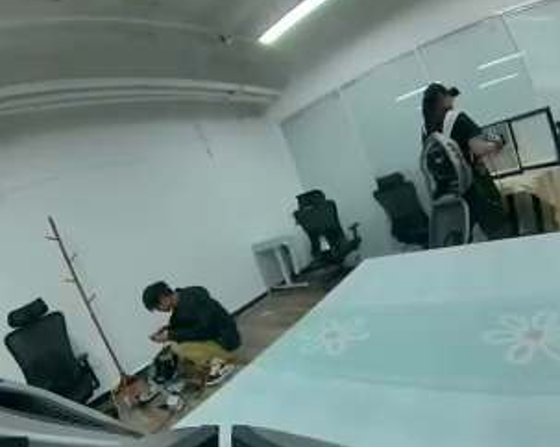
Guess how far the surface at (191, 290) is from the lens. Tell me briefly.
That's 6.8 ft.
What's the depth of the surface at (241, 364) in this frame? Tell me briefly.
Around 6.8 ft.
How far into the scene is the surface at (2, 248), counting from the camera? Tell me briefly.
Somewhere near 5.4 ft.
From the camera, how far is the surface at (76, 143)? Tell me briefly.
It's about 7.8 ft away.
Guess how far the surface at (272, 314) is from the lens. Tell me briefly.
9.9 ft or so.
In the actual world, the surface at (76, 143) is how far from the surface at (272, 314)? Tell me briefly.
It's about 9.0 ft.
